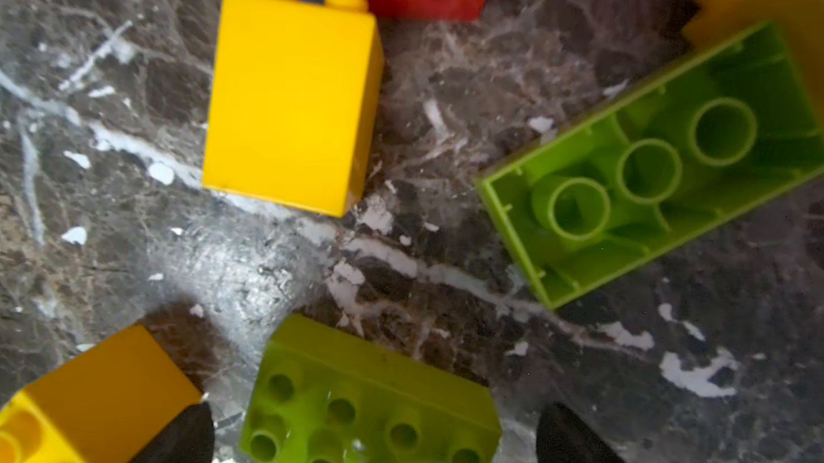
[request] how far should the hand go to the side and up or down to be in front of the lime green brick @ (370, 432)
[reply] Left by 0.1 centimetres, down by 0.3 centimetres.
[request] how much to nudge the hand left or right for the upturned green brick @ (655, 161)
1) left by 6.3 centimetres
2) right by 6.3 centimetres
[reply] 2
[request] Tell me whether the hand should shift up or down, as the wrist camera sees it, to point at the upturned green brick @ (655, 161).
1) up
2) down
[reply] 1
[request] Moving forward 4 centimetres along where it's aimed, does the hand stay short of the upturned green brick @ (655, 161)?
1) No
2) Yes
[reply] 1
